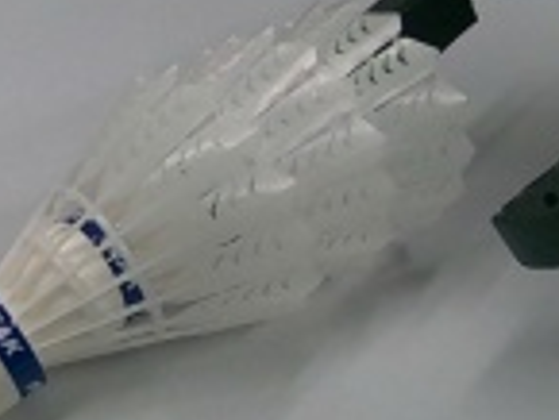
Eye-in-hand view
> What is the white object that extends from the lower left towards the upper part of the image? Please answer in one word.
Shuttlecock
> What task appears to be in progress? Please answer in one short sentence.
A gripper appears to be picking up or releasing a shuttlecock.
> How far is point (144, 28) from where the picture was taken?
12.6 inches
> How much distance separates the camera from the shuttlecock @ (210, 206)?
6.6 inches
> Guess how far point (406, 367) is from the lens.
7.9 inches
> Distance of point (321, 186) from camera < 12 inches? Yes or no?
yes
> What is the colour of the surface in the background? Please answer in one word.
Grey
